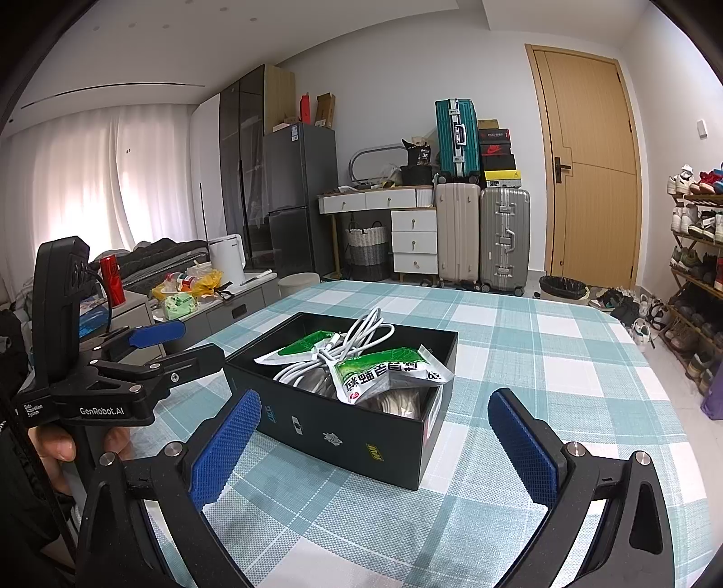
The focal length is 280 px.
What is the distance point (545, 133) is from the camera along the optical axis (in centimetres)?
154.3

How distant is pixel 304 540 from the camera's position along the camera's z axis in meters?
0.130

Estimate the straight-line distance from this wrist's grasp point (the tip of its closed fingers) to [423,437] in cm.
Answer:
4.4

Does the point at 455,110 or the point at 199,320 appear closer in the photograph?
the point at 199,320

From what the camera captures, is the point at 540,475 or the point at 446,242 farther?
the point at 446,242

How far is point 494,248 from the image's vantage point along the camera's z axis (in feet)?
5.550

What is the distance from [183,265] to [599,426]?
2081mm

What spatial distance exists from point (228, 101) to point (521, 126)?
9.712ft

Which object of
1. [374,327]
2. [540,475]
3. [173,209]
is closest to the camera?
[540,475]

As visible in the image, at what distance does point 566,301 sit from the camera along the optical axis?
0.955 meters

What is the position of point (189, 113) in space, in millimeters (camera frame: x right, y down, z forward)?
(-2461, -2645, 2301)

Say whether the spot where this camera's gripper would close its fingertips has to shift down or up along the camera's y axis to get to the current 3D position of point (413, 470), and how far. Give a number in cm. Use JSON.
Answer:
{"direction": "down", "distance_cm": 6.4}

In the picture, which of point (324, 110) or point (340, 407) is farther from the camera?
point (324, 110)

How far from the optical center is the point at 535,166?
5.607ft

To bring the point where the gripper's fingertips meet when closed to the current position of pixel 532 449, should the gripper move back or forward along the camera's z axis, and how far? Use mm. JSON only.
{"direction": "back", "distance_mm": 62}

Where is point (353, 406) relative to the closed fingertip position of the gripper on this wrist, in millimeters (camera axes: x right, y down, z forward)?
(-14, 18, 27)

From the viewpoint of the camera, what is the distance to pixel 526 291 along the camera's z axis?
175.6 centimetres

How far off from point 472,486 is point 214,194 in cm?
351.5

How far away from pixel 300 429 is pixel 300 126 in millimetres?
2436

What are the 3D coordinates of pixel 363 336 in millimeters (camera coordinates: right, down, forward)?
(-10, 18, 224)

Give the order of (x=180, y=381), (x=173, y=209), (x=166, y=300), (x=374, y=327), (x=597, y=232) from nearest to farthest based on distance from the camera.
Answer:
(x=180, y=381) → (x=374, y=327) → (x=166, y=300) → (x=597, y=232) → (x=173, y=209)

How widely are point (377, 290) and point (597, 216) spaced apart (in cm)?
220.7

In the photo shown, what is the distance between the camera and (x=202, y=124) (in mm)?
2318

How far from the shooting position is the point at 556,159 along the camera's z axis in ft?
5.248

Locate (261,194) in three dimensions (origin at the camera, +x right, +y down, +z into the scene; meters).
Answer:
(-1.106, -1.162, 2.371)

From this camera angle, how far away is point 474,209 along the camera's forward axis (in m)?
1.665

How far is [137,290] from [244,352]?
1663mm
